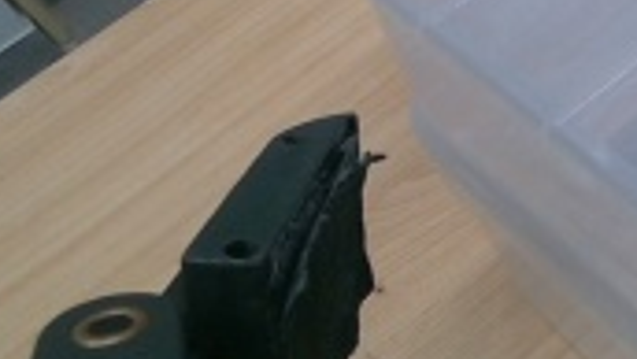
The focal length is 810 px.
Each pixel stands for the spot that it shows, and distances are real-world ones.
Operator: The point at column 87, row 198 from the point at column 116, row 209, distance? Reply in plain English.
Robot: Measured in 3D, the distance from the point at column 87, row 198 to the point at column 116, row 209 is 0.022m.
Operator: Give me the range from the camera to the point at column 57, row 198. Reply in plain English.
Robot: Seen from the camera, the point at column 57, row 198 lies at a depth of 0.463m.
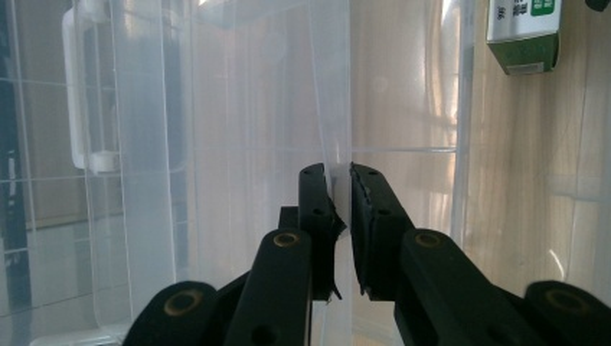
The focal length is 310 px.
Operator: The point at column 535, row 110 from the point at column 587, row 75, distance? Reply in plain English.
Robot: Measured in 3D, the distance from the point at column 535, row 110 to the point at column 587, row 75 is 0.032m.
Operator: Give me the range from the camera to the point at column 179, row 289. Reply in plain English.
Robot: Seen from the camera, the point at column 179, row 289 lies at a depth of 0.061m.
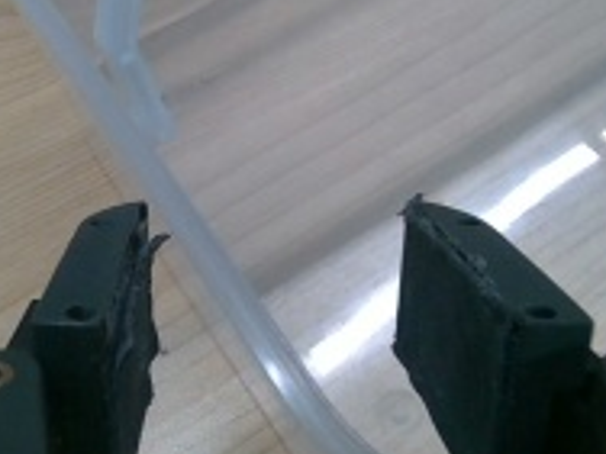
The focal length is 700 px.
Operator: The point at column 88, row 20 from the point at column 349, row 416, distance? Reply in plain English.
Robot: Measured in 3D, the distance from the point at column 88, row 20 to the point at column 349, row 416 is 0.161m.
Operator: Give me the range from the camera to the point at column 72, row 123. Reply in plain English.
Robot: Seen from the camera, the point at column 72, row 123 lies at a depth of 0.222m.
